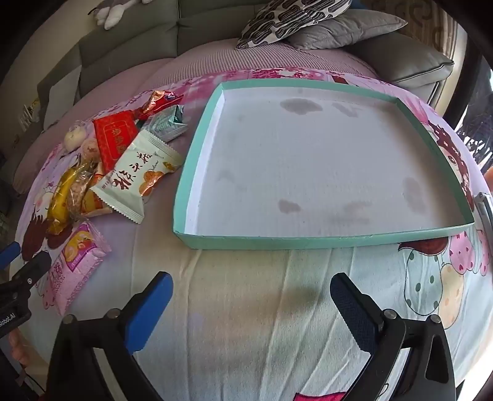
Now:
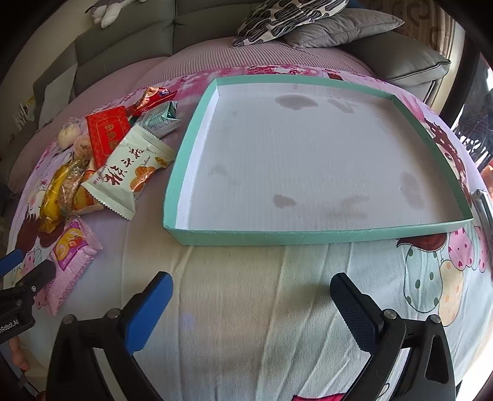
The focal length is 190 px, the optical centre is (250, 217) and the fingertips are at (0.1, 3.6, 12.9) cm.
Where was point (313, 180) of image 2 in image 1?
[317, 185]
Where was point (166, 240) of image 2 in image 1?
[175, 244]
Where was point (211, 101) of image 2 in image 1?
[217, 106]
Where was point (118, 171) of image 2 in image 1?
[127, 175]
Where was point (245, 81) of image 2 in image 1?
[251, 85]
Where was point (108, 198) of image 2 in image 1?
[117, 202]
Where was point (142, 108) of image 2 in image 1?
[149, 112]
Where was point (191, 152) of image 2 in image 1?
[199, 157]
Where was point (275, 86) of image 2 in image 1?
[280, 90]
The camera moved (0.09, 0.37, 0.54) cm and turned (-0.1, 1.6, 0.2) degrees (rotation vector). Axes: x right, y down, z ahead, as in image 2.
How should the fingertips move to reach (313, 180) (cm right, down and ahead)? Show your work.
In image 1: (317, 185)
Lens distortion: small
Without the rotation = (317, 185) rotated by (0.1, -1.6, -0.2) degrees = (311, 185)
Shift in y = 185 - 180 = 5 px, too small to triangulate
Depth by eye ~ 15.1 cm
Right of the camera ~ 5.3 cm
Down from the camera ~ -3.1 cm
Offset = (right, down, depth) - fingertips = (5.3, -3.1, 15.1) - (0.1, 3.6, 12.9) = (5.2, -6.7, 2.2) cm
Would closing now pinch that exact spot? no
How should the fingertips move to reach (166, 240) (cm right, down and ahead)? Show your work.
In image 1: (175, 244)
Lens distortion: small
Without the rotation = (175, 244) rotated by (0.1, -1.6, -0.2) degrees = (169, 244)
Shift in y = 244 - 240 = 4 px, too small to triangulate
Depth by eye ~ 14.0 cm
Right of the camera ~ -6.6 cm
Down from the camera ~ 1.8 cm
Offset = (right, down, depth) - fingertips = (-6.6, 1.8, 14.0) - (0.1, 3.6, 12.9) = (-6.7, -1.8, 1.1) cm
Would closing now pinch that exact spot? no
